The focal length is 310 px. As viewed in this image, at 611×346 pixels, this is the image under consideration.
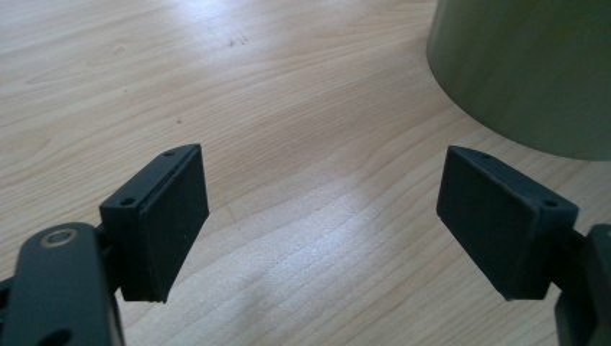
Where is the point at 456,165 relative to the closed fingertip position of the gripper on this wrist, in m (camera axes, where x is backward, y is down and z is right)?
(0.011, 0.002, 0.042)

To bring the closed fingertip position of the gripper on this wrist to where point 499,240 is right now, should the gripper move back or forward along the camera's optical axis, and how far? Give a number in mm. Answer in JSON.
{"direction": "back", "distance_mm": 29}

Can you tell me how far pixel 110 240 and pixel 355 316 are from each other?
10.5 centimetres

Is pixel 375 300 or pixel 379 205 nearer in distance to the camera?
pixel 375 300

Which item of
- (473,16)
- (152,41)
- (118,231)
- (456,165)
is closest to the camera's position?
(118,231)

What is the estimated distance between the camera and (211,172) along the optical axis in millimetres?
175

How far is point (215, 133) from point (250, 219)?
62 mm

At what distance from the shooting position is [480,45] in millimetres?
167

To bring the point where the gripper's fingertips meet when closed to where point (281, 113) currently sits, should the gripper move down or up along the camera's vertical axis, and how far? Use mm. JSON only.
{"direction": "up", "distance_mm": 33}

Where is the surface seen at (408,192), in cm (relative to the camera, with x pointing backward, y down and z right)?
(-16.8, 1.0, 5.6)

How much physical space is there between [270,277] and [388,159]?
0.301 feet

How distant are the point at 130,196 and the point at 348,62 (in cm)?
18.6

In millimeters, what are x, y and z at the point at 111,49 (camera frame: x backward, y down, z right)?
(-231, -92, -144)

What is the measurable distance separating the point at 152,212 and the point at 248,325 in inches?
3.37

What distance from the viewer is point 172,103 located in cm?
20.3

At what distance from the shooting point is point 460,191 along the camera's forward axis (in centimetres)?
9.5

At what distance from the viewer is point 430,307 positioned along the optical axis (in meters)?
0.139

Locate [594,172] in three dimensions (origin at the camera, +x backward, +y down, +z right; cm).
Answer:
(-17.4, 0.0, 16.2)

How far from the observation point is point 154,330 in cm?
13.4

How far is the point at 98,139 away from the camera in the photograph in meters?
0.188

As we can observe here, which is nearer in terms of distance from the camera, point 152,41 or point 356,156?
point 356,156

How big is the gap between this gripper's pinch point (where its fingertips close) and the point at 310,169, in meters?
0.069

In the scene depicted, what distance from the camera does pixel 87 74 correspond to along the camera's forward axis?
217 mm

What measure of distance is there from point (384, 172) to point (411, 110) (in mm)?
52

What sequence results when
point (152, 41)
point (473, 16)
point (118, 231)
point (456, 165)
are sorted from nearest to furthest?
point (118, 231) < point (456, 165) < point (473, 16) < point (152, 41)

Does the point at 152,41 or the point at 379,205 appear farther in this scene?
the point at 152,41

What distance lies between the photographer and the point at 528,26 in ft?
0.464
